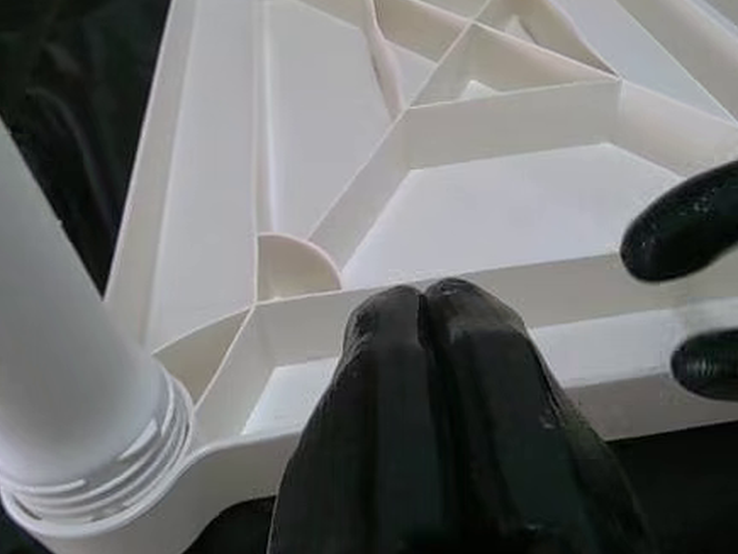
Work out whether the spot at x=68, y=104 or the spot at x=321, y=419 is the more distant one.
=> spot at x=68, y=104
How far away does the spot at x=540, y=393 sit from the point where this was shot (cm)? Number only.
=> 6.7
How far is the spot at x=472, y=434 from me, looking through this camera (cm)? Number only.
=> 6.5
